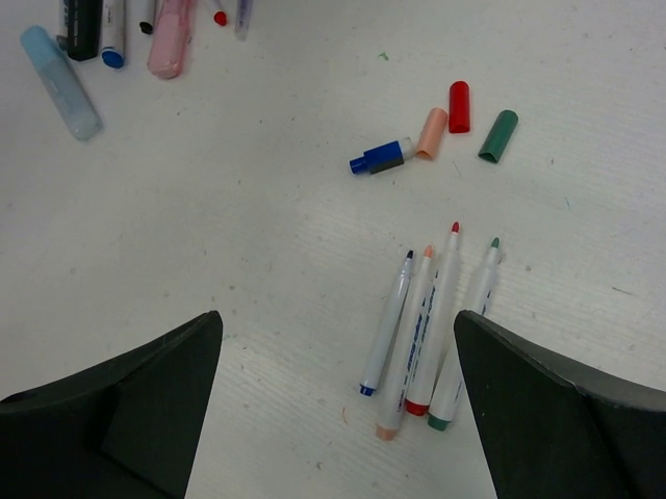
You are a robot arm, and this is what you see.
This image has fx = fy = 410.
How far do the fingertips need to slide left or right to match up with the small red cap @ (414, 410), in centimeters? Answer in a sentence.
The arm's lateral step to align the jaws with the small red cap @ (414, 410) is 4.2 cm right.

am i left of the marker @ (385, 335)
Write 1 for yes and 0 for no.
1

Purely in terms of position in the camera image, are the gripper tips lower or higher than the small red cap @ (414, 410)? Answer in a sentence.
In the camera image, the gripper tips appear higher than the small red cap @ (414, 410).

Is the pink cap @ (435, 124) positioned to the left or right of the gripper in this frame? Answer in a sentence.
For alignment with the pink cap @ (435, 124), the direction of travel is right.

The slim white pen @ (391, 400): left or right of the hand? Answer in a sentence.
For alignment with the slim white pen @ (391, 400), the direction of travel is right.

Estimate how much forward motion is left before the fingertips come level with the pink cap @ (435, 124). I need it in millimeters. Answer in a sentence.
The fingertips would come level with the pink cap @ (435, 124) after a forward move of 142 mm.

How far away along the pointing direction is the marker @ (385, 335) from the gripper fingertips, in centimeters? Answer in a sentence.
The marker @ (385, 335) lies ahead of the gripper tips, along the gripper axis, by 3.6 cm.

